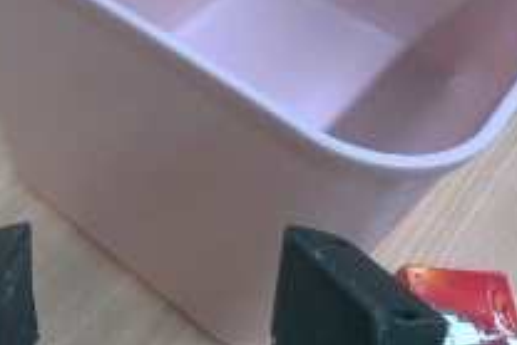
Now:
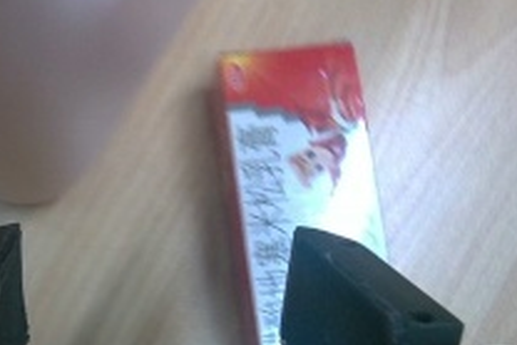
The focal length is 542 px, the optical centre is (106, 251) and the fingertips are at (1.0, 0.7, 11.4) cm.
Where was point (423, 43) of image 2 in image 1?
out of view
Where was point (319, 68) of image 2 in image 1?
[483, 287]
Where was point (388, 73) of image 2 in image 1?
out of view
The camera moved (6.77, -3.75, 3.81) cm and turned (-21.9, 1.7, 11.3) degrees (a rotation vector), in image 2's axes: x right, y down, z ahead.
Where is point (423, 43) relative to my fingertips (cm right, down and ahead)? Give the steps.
Same point in image 1: out of view, so can't triangulate
Depth by eye ~ 17.8 cm
Right of the camera = (x - centre x) * depth / focal length = (423 - 106) * 17.8 / 542 = 10.4 cm
Down from the camera = (y - centre y) * depth / focal length = (43 - 251) * 17.8 / 542 = -6.8 cm
From the fingertips = (right, down, depth) - fingertips = (10.4, -6.8, 17.8) - (1.0, 0.7, 11.4) = (9.4, -7.5, 6.4) cm
Would the fingertips close on that exact spot? no
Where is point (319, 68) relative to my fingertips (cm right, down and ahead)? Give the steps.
Same point in image 1: (483, 287)
Lens distortion: small
Without the rotation = (483, 287) rotated by (21.9, -1.7, -11.3) degrees = (466, -3)
Parallax in x = 466 - 319 = 147 px
Pixels from centre = 466 - 106 = 360 px
Depth = (focal length * move right - pixels from centre * move ahead) / parallax = (542 * 6.77 - 360 * 3.81) / 147 = (3669.34 - 1371.6) / 147 = 2297.74 / 147 = 15.6 cm
Right of the camera = (x - centre x) * depth / focal length = (319 - 106) * 15.6 / 542 = 6.1 cm
Down from the camera = (y - centre y) * depth / focal length = (68 - 251) * 15.6 / 542 = -5.3 cm
From the fingertips = (right, down, depth) - fingertips = (6.1, -5.3, 15.6) - (1.0, 0.7, 11.4) = (5.1, -6.0, 4.2) cm
Would the fingertips close on that exact spot? no
